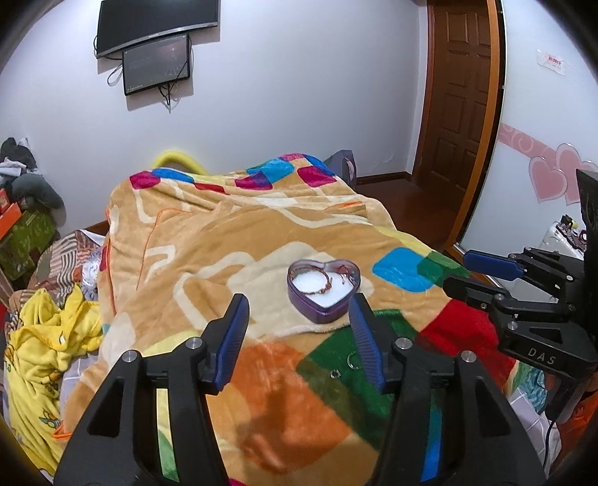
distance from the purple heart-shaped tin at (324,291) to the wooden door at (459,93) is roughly 2.00 m
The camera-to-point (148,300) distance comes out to 0.31 m.
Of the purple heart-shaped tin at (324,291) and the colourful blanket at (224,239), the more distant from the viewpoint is the colourful blanket.
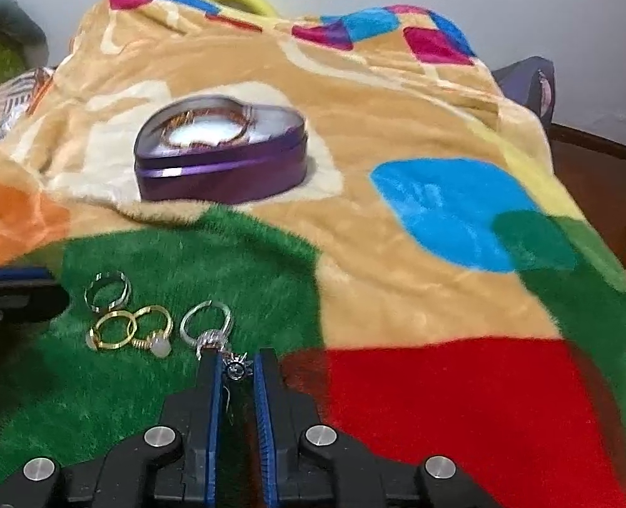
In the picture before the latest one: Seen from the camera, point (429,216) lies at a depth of 1.63 m.
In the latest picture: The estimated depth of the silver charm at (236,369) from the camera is 0.12 m.
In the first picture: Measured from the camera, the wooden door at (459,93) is 1.22 m away.
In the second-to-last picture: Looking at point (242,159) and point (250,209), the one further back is point (242,159).
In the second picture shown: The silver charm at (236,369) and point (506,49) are 1.62 m apart.
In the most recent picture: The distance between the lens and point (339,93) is 0.31 m.
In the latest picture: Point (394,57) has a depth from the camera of 0.59 m.
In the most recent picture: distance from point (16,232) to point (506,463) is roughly 0.26 m
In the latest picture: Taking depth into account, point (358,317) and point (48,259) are 0.15 m apart.
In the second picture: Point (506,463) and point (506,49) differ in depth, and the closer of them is point (506,463).
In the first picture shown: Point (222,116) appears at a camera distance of 1.19 m.
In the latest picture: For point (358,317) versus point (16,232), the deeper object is point (16,232).
